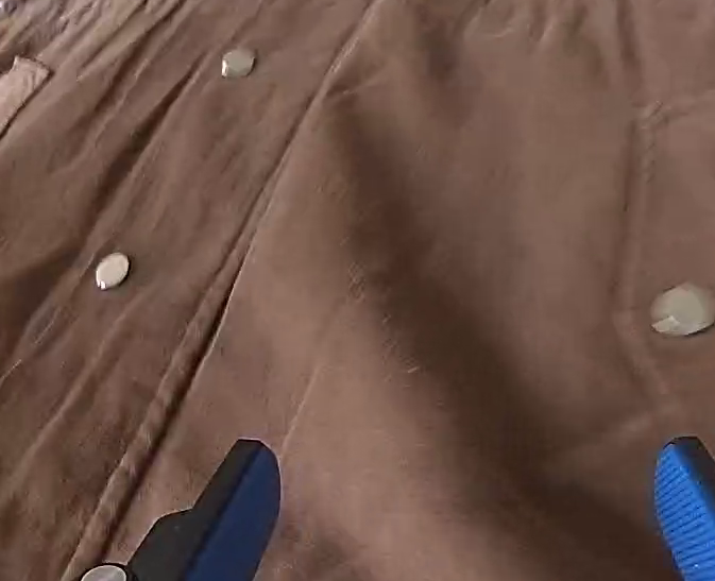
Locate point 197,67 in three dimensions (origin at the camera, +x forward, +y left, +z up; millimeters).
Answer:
(288, 77, 102)

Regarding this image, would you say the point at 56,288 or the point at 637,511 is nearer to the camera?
the point at 637,511

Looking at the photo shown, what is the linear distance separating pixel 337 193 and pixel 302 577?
12.2 centimetres

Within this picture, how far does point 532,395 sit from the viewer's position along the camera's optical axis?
0.167 meters

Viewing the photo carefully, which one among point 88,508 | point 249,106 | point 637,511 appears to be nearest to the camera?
point 637,511

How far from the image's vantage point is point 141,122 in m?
0.276

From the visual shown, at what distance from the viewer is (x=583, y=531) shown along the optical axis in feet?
0.471

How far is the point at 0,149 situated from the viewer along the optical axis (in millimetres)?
301

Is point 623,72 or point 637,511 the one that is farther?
point 623,72

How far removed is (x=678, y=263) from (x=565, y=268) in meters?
0.034

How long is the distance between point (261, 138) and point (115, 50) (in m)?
0.137

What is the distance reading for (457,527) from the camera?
0.151 m

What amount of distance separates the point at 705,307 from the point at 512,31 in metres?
0.137

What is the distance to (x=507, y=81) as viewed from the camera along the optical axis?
0.227 meters

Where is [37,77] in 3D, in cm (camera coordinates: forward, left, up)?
(33.1, 18.6, 11.8)

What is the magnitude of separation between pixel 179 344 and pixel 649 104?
0.177 m

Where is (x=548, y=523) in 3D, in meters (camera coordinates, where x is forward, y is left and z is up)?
(0.146, -0.044, -0.056)

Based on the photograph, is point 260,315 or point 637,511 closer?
point 637,511

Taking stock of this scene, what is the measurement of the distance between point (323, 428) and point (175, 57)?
20.5 cm

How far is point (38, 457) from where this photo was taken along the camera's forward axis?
7.95 inches

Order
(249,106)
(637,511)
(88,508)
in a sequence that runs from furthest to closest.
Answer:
(249,106), (88,508), (637,511)

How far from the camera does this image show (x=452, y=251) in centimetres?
19.8

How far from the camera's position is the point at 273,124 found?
249 mm
